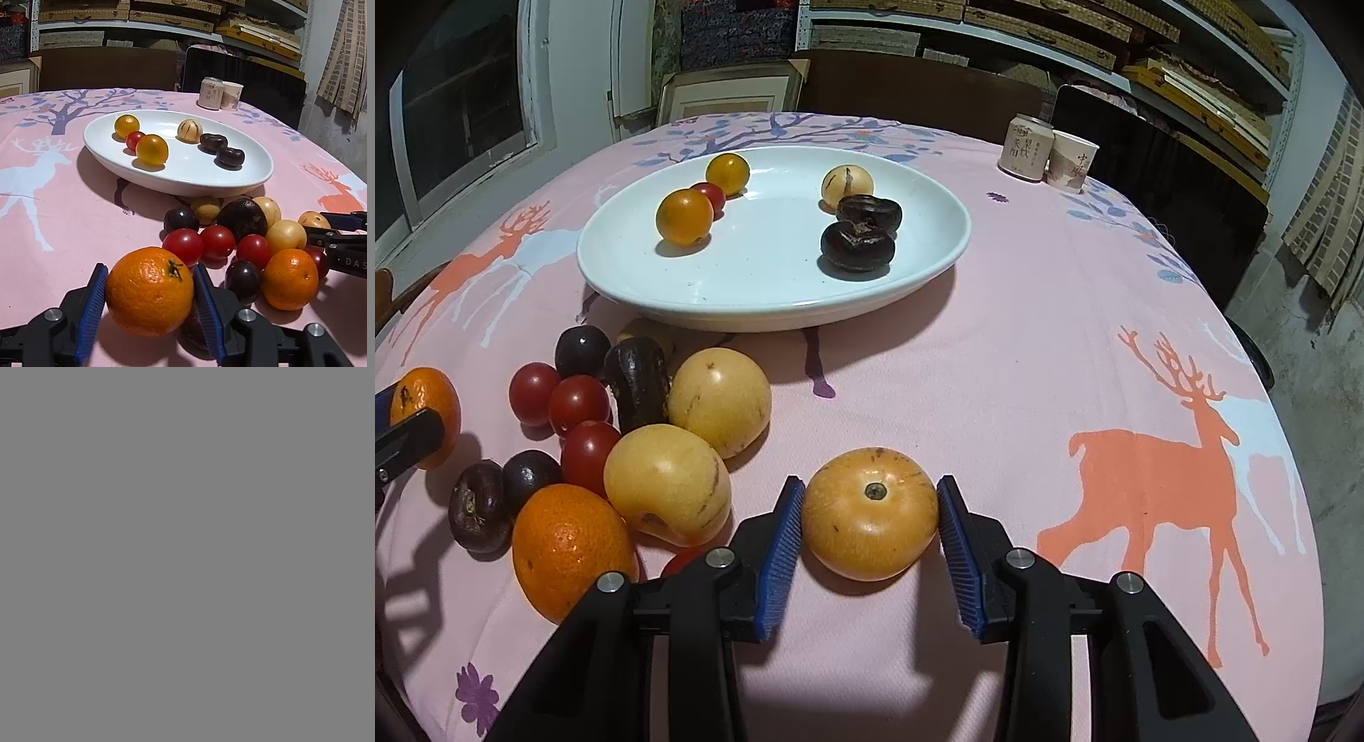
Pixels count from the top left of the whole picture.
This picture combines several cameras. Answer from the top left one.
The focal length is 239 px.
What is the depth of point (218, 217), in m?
0.210
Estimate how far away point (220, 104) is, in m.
0.617
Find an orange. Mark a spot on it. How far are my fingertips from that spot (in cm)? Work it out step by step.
Where the fingertips would meet: pixel (149, 273), depth ~ 13.1 cm
Orange: pixel (148, 291), depth ~ 9.9 cm
Forward = object depth - fingertip depth = 9.9 - 13.1 = -3.2 cm
Right of the fingertips ~ 0.0 cm
Down from the fingertips ~ 0.0 cm
Total distance = sqrt(forward**2 + right**2 + down**2) = sqrt((-3.2)**2 + 0.0**2 + 0.0**2) = 3.2 cm
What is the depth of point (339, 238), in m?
0.152
